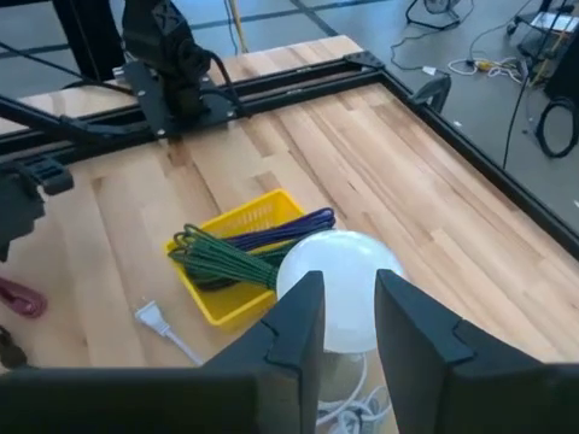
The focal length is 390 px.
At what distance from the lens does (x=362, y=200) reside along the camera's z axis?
545 mm

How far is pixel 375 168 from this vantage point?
0.591 m

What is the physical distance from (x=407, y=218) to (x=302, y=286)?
1.527ft

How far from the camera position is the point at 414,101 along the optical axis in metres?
0.676

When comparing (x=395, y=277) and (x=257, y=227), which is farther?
(x=257, y=227)

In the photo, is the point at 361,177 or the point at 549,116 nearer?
the point at 361,177

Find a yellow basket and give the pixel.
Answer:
(249, 223)

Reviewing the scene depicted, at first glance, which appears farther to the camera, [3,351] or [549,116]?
[549,116]

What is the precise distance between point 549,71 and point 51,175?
287.4 centimetres

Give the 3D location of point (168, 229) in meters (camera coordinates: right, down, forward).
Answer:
(-0.150, 0.016, 0.502)

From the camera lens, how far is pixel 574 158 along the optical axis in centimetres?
198.4

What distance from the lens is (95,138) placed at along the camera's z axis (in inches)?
22.15

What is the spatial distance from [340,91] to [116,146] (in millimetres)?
392

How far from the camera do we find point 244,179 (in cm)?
56.3

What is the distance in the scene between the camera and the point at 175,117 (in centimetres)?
60.4

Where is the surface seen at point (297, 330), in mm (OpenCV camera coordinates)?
(2, 20, 69)

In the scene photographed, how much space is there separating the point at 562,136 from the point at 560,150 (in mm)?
121

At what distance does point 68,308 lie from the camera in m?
0.431
